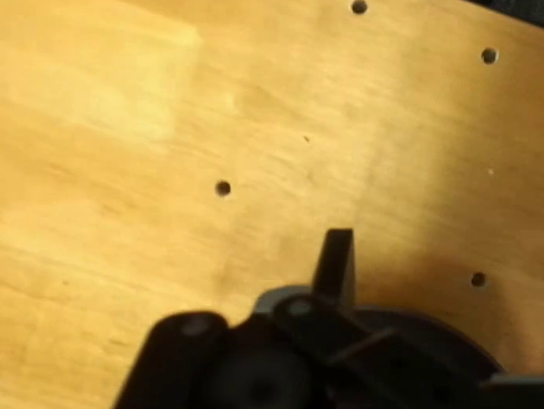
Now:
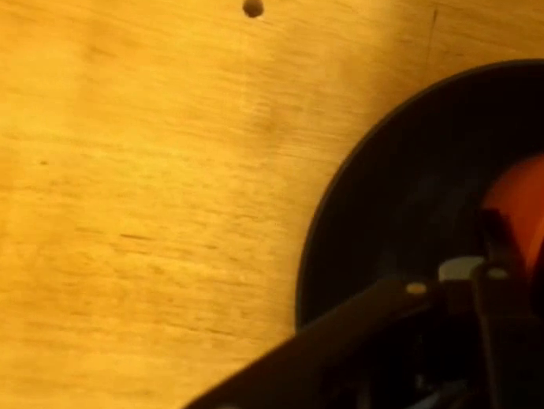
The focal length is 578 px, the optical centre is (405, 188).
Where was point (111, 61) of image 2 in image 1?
[117, 217]
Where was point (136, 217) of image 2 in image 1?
[121, 330]
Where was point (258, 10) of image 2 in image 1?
[226, 191]
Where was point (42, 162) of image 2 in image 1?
[64, 282]
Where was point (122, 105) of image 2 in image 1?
[121, 250]
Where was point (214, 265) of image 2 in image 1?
hidden
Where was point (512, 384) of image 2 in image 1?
on the gripper
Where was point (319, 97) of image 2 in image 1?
[261, 262]
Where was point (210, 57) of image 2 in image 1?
[187, 222]
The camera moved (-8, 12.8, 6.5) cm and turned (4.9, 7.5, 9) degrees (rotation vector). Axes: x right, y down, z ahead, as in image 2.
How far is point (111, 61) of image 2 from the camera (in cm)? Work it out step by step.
Same point in image 1: (117, 217)
Lens distortion: small
With the camera's turn undone = (117, 217) rotated by (-4.9, -7.5, -9) degrees = (25, 326)
Shift in y = 326 − 61 = 265 px
Pixels from centre = 326 − 188 = 138 px
Depth = (focal length × move down − pixels from centre × move ahead) ÷ shift = (578 × 12.8 − 138 × 6.5) ÷ 265 = (7398.4 − 897) ÷ 265 = 6501.4 ÷ 265 = 24.5 cm
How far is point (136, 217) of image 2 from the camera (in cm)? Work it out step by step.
Same point in image 1: (121, 330)
Lens distortion: small
With the camera's turn undone = (121, 330) rotated by (-4.9, -7.5, -9) degrees = (43, 451)
Shift in y = 451 − 217 = 234 px
Pixels from centre = 451 − 188 = 263 px
Depth = (focal length × move down − pixels from centre × move ahead) ÷ shift = (578 × 12.8 − 263 × 6.5) ÷ 234 = (7398.4 − 1709.5) ÷ 234 = 5688.9 ÷ 234 = 24.3 cm
